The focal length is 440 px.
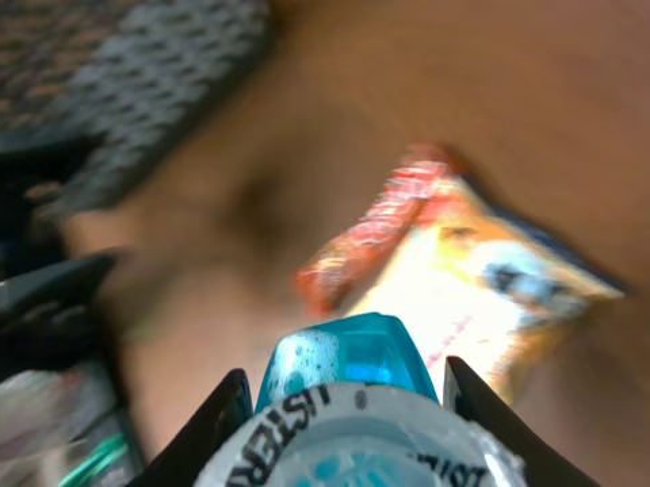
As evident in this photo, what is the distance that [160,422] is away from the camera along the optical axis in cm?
45.0

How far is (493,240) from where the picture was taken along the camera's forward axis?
0.307m

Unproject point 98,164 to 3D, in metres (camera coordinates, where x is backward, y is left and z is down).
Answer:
(-0.485, 0.248, -0.087)

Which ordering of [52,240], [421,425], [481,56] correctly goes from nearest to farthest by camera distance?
[421,425] → [52,240] → [481,56]

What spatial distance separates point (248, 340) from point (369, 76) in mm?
288

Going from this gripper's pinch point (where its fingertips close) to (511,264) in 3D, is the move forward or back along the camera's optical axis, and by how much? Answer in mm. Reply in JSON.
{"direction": "forward", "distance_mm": 202}

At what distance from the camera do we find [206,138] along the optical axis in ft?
1.735

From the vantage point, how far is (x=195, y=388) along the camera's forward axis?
1.443 feet

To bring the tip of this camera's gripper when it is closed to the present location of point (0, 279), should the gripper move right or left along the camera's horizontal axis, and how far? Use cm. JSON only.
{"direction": "left", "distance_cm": 22.0}

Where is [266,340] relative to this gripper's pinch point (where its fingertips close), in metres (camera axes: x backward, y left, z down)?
(-0.323, 0.058, 0.057)

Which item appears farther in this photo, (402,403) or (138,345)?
(138,345)

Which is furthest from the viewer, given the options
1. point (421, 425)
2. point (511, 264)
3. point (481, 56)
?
point (481, 56)

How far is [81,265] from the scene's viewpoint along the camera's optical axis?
0.284 m

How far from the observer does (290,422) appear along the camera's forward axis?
0.226 ft

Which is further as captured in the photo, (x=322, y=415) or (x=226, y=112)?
(x=226, y=112)

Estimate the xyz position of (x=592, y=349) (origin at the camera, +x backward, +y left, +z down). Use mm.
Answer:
(-294, -183, 73)

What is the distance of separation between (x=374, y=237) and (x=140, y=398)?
1.020 ft

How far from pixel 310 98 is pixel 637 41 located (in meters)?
0.293

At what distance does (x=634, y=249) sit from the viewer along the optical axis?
11.74 inches

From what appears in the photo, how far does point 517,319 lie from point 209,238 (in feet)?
1.073

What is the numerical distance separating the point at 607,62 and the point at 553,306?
207 millimetres

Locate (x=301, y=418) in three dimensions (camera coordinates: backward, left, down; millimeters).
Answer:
(-70, 4, 28)

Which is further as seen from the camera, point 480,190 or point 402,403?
point 480,190

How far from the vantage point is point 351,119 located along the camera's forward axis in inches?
17.25

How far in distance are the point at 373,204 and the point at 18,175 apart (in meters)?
0.281

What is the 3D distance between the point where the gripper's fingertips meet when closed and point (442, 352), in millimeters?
223

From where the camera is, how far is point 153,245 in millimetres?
523
